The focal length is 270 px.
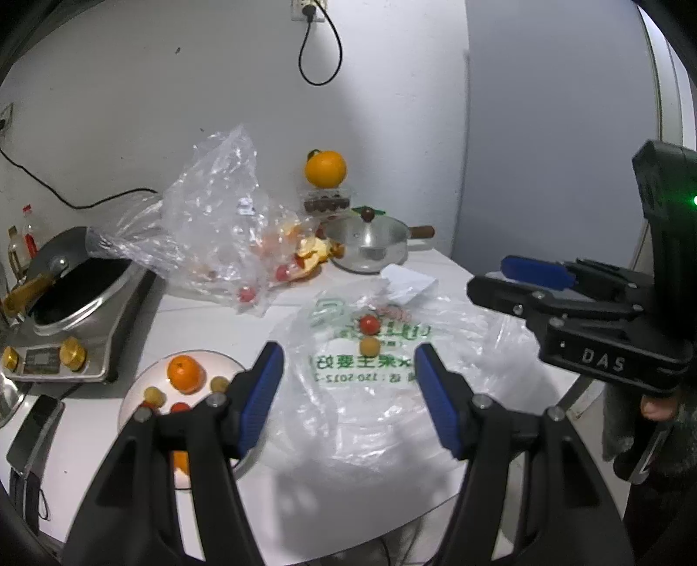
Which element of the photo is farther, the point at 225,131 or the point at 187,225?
the point at 225,131

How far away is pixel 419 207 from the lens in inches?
33.61

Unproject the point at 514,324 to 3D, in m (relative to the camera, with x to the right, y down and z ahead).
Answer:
(0.210, 0.053, 0.282)

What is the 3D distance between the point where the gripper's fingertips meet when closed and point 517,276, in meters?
0.14

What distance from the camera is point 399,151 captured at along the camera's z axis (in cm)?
72.5

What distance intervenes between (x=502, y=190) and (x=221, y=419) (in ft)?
2.14

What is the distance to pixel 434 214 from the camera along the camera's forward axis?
0.89m

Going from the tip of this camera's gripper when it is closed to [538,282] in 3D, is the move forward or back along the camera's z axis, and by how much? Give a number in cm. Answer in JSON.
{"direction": "forward", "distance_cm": 2.2}

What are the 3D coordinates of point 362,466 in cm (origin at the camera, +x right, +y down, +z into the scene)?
(1.4, 17.0, 20.1)

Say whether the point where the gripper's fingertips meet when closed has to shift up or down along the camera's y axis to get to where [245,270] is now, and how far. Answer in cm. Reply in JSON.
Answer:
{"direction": "up", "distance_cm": 5.2}

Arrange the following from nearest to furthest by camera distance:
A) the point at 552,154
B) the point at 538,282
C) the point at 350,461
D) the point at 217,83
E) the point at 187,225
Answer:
1. the point at 538,282
2. the point at 350,461
3. the point at 187,225
4. the point at 552,154
5. the point at 217,83

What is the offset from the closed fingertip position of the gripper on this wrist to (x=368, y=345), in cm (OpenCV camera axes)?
(2.6, 4.2, 18.4)

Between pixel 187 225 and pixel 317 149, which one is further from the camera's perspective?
pixel 317 149

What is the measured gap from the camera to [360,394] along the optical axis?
0.904 ft

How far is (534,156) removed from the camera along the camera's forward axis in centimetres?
40.8

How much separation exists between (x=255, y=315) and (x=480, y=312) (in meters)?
0.33

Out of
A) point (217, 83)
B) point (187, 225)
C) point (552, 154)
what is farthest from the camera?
point (217, 83)

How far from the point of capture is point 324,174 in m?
0.55

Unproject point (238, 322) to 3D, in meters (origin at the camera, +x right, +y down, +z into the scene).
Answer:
(-0.165, 0.063, 0.378)

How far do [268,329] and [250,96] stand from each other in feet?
1.79

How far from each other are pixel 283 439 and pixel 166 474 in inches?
7.91

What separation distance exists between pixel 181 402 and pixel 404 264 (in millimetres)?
446

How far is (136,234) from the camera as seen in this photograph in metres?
0.38

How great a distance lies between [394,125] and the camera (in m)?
0.67

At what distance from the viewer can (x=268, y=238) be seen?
16.62 inches

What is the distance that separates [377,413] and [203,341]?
0.848ft

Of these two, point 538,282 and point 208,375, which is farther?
point 208,375
